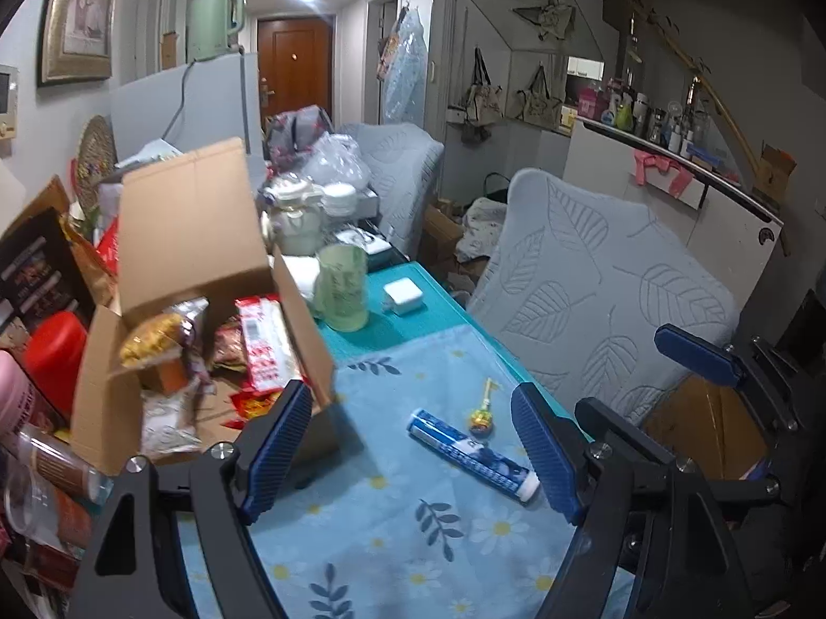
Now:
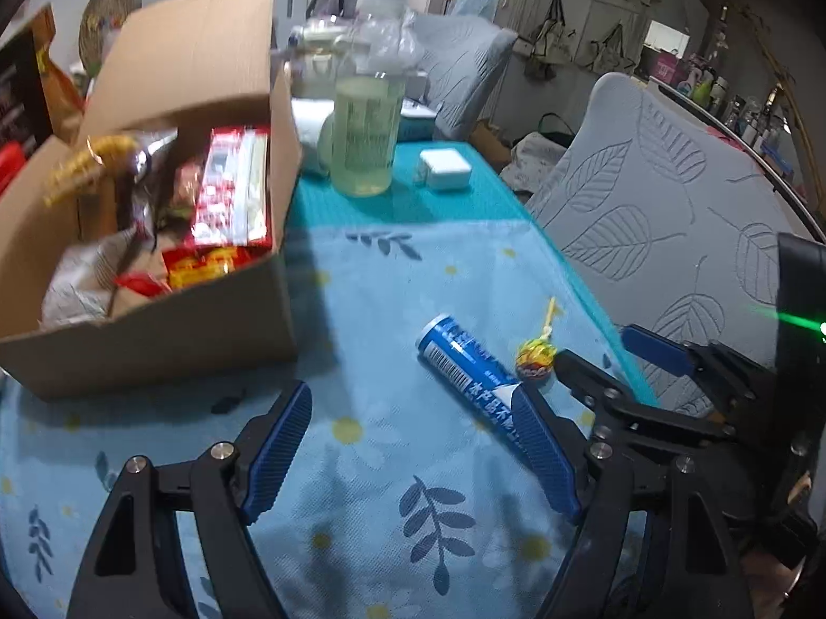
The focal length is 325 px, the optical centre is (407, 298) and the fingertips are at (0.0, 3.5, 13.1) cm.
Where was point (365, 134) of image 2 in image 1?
[346, 293]
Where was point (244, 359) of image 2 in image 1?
[310, 455]
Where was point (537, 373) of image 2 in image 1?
[481, 430]
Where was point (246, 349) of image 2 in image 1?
[312, 449]
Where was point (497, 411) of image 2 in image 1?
[458, 456]
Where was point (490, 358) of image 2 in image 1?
[449, 428]
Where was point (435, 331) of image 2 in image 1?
[416, 419]
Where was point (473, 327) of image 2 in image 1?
[439, 410]
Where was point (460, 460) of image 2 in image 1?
[444, 485]
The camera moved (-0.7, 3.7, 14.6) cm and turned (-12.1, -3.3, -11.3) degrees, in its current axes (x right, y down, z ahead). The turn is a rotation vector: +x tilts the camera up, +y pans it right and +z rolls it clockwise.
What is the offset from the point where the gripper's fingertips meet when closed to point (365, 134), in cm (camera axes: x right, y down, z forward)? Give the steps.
In image 1: (346, 293)
Lens distortion: too large to triangulate
Depth by eye ≈ 25.2 cm
Right of the camera ≈ -3.6 cm
Down from the camera ≈ -14.0 cm
Offset = (right, down, depth) - fingertips = (-3.6, -14.0, 25.2) - (0.0, 3.5, 13.1) = (-3.6, -17.5, 12.1) cm
Between the fingers? no
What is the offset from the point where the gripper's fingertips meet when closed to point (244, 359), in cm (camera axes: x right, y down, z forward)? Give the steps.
In image 1: (310, 455)
Lens distortion: too large to triangulate
Depth by eye ≈ 16.6 cm
Right of the camera ≈ -9.3 cm
Down from the camera ≈ 3.5 cm
Offset = (right, down, depth) - fingertips = (-9.3, 3.5, 16.6) - (0.0, 3.5, 13.1) = (-9.3, 0.0, 3.5) cm
Between the fingers? no
